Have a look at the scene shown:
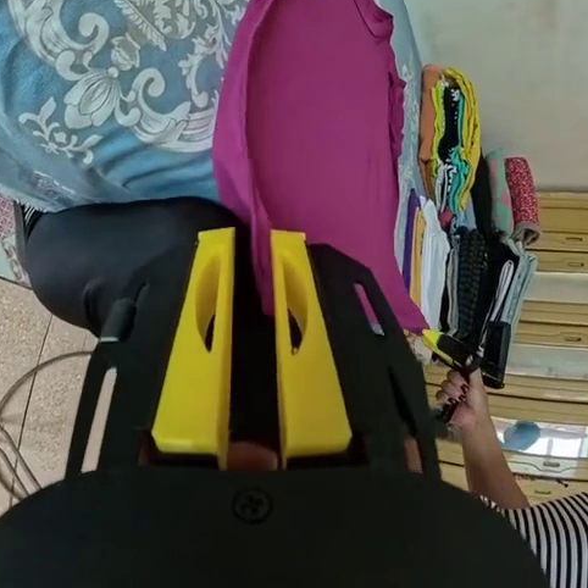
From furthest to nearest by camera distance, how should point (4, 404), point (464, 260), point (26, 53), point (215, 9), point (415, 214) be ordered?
1. point (464, 260)
2. point (415, 214)
3. point (4, 404)
4. point (215, 9)
5. point (26, 53)

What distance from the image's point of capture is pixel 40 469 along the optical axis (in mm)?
657

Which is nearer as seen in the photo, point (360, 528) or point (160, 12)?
point (360, 528)

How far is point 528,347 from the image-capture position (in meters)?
1.670

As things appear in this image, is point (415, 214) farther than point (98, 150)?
Yes

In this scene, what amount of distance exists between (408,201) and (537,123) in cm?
109.6

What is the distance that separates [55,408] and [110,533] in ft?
2.902

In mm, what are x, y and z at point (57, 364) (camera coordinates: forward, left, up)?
(689, 553, -185)

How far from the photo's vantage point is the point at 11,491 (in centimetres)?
57.7

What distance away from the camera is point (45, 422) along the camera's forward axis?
0.669 meters

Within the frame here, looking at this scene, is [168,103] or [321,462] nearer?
[321,462]

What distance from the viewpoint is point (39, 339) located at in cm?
64.1

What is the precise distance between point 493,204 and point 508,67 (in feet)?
1.955

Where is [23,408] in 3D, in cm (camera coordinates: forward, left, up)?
(61.6, 60.9, -28.9)

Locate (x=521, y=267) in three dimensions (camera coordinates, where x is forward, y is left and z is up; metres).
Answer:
(1.192, -0.896, 0.075)

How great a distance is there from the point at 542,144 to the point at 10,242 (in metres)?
2.186

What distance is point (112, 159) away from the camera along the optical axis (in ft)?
0.673

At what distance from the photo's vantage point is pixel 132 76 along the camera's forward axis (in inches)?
6.58

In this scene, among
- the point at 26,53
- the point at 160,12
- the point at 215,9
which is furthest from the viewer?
the point at 215,9

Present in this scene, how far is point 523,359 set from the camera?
1672mm

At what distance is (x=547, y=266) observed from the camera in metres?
1.660

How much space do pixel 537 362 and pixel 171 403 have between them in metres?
2.113

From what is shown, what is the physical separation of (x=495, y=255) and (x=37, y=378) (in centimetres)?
159.3
